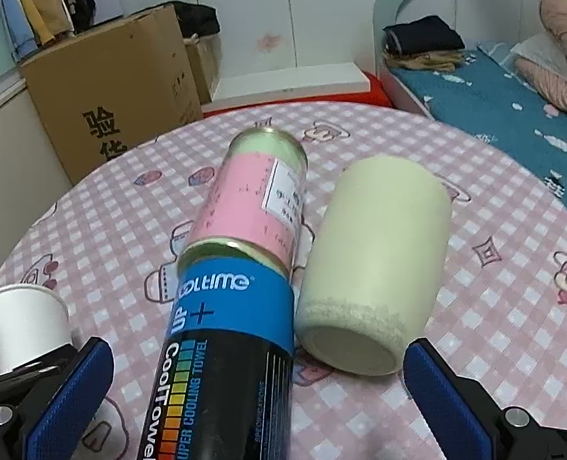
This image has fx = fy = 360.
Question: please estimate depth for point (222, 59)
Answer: The depth is 59.4 inches.

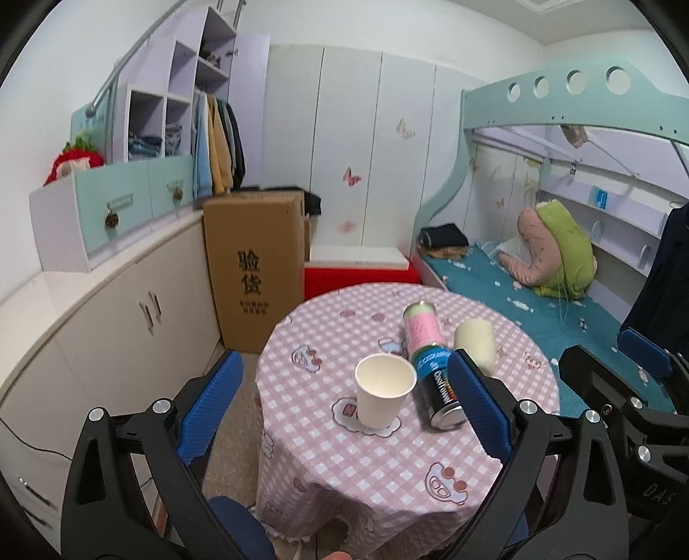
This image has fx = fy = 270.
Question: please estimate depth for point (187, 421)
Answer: The depth is 2.4 inches.

